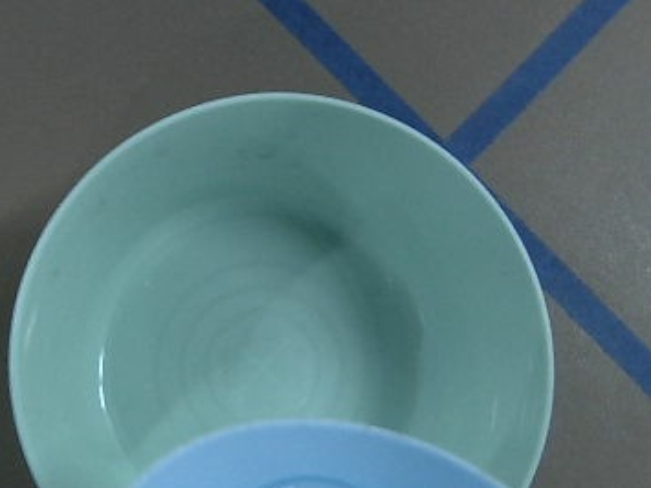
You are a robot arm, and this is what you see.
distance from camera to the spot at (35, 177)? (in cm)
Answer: 22.4
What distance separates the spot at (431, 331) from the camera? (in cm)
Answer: 22.5
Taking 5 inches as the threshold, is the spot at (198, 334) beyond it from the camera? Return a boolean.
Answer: True
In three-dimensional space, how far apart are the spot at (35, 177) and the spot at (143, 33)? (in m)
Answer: 0.051
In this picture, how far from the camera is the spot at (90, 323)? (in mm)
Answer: 209
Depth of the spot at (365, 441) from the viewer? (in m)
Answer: 0.153
